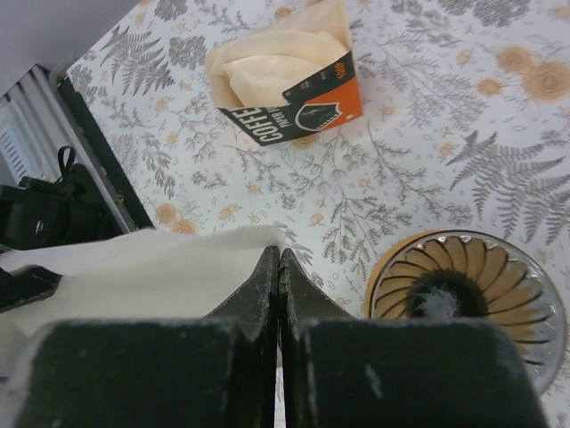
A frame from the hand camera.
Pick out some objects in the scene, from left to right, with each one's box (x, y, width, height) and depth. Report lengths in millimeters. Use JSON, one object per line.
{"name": "coffee filter package", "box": [206, 0, 156, 145], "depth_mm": 331}
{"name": "clear glass bowl", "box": [364, 230, 202, 163], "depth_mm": 268}

